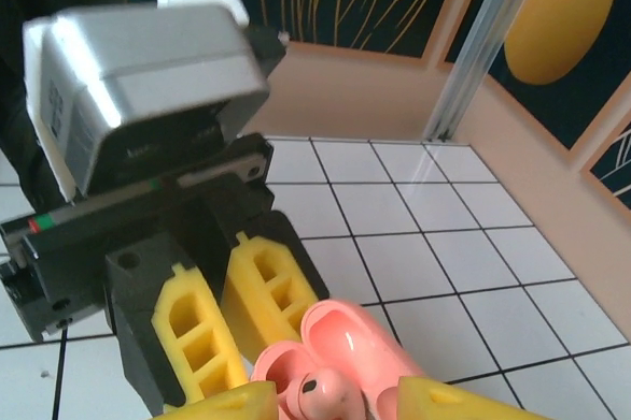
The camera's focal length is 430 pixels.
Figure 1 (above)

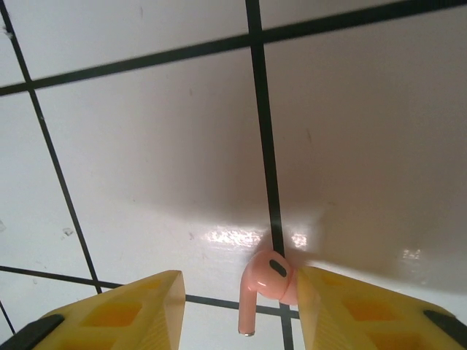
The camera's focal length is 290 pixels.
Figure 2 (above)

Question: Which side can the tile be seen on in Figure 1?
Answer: right

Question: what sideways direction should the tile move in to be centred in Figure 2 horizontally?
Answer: right

